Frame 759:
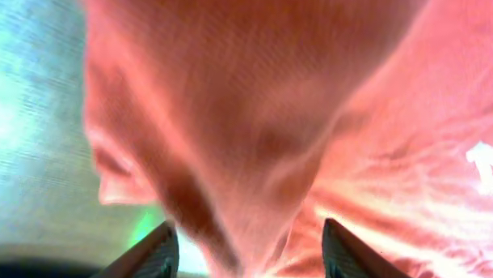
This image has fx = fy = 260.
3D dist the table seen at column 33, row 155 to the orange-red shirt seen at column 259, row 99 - 85 millimetres
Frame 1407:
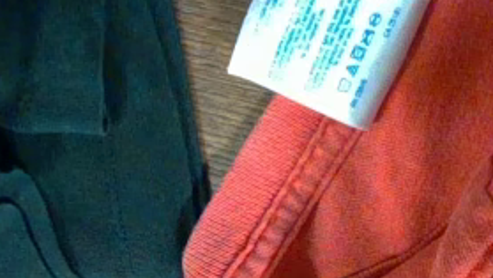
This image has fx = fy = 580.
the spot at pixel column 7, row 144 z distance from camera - 164 millimetres
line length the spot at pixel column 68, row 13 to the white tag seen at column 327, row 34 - 64 millimetres
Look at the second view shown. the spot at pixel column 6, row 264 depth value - 174 millimetres
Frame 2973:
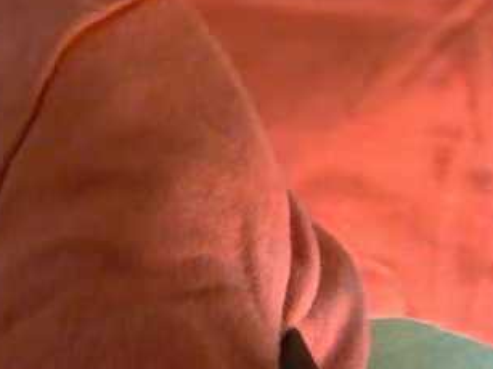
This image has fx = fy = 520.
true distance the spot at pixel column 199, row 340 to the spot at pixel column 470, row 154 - 154 millimetres
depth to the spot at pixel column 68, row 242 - 92 millimetres
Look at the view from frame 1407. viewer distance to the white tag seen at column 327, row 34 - 133 millimetres
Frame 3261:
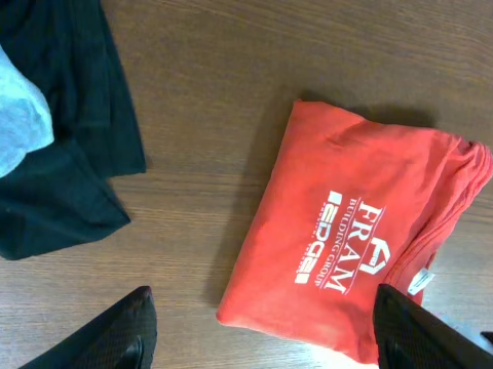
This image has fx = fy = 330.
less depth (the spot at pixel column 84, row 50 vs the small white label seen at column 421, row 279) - the spot at pixel column 84, row 50
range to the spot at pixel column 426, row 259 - 350 millimetres
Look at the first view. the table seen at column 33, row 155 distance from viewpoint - 95 millimetres
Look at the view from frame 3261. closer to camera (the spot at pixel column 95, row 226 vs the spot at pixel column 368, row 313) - the spot at pixel column 95, row 226
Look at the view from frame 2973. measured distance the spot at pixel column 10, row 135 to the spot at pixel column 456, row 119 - 152 millimetres
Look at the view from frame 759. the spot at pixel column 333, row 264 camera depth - 82 millimetres
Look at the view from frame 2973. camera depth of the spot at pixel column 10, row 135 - 109 millimetres
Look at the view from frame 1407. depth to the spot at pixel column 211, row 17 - 151 millimetres
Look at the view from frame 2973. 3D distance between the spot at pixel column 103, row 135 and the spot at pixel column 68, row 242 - 22 millimetres
